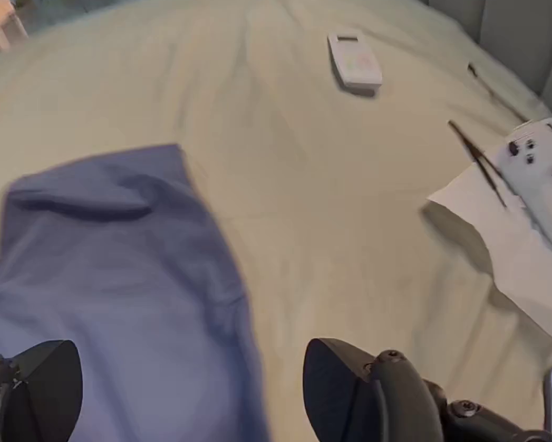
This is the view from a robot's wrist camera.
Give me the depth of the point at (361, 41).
From the lens, the point at (361, 41) is about 33.7 cm away.

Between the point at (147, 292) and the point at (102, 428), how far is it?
Going straight from the point at (102, 428) to the point at (147, 292) covers 9.3 cm.

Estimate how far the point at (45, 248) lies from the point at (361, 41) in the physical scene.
The 3D distance between the point at (361, 41) and the point at (45, 248) comes to 41.5 cm.

